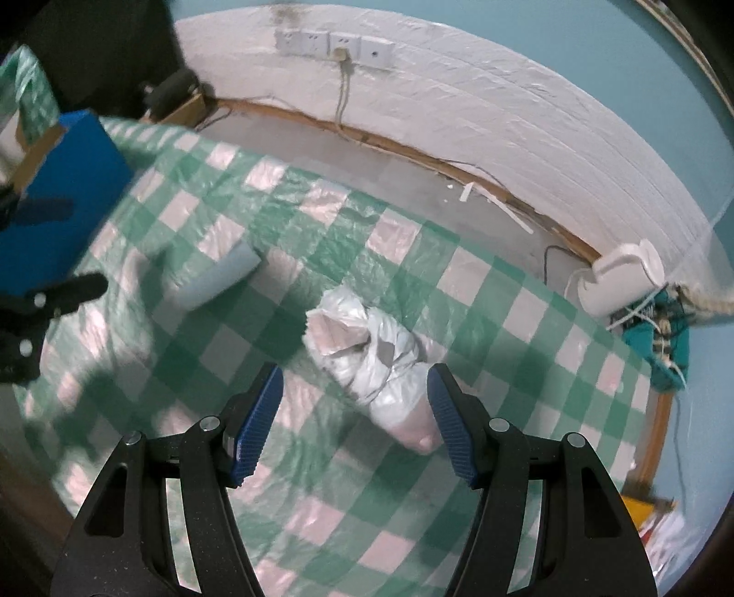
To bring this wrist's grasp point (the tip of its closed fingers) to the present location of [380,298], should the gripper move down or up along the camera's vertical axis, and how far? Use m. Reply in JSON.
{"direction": "up", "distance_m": 0.036}

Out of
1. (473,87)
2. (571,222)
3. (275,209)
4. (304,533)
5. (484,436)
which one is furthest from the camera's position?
(571,222)

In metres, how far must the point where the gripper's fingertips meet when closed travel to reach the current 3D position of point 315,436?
0.078

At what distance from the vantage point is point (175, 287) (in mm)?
196

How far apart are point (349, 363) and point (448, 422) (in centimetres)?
7.0

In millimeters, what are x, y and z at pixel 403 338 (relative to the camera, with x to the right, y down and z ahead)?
(28, 23, 160)

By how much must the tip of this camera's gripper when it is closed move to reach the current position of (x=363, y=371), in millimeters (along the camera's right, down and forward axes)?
(3, 2, 18)

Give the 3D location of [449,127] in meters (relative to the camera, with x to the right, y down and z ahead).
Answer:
(0.236, -0.422, 0.586)

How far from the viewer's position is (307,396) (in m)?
0.183

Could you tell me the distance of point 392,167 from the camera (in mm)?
717

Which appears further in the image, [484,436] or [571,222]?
[571,222]

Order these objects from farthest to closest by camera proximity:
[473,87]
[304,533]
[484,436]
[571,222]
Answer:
[571,222] → [473,87] → [304,533] → [484,436]

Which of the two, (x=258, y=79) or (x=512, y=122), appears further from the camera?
(x=258, y=79)

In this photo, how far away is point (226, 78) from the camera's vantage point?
0.697m

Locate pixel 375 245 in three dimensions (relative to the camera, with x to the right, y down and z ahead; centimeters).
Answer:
(1.5, -3.7, 20.3)

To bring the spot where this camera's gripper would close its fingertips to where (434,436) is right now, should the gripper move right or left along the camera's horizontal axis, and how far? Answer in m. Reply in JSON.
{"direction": "right", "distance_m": 0.046}

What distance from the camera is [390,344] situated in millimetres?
154

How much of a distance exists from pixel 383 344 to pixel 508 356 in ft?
0.349

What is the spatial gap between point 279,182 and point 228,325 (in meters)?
0.121

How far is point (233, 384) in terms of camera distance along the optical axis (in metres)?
0.182

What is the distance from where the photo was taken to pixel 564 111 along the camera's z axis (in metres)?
0.372

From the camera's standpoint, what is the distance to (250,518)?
147 millimetres

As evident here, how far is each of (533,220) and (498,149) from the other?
0.238 meters

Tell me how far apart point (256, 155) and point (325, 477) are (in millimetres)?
262

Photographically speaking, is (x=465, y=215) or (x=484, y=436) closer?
(x=484, y=436)

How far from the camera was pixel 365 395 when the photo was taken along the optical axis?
14.7 centimetres

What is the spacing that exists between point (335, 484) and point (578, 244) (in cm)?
86.7
